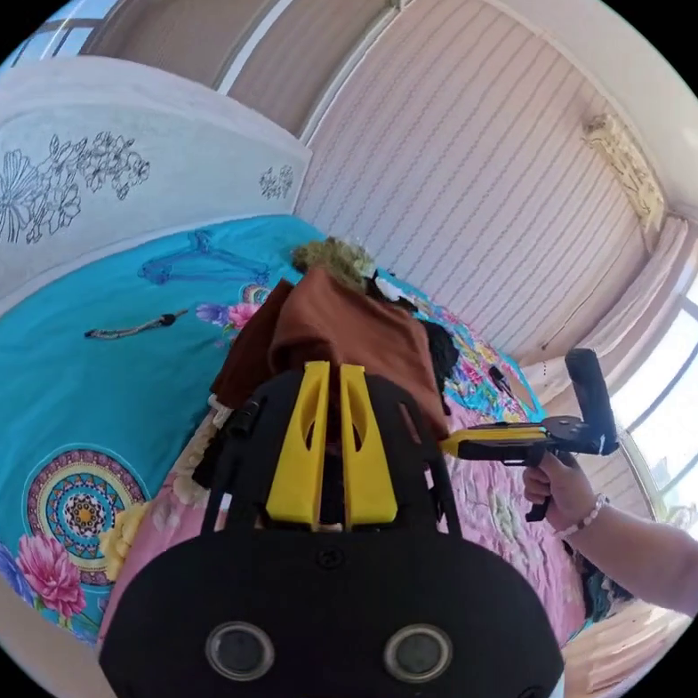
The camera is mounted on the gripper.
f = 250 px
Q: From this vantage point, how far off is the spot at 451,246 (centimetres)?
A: It's 174.8 cm away.
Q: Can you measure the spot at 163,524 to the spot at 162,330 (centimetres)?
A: Straight line: 40.6 cm.
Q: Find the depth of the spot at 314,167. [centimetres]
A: 156.7 cm or so.
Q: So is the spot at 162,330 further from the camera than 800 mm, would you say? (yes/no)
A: no
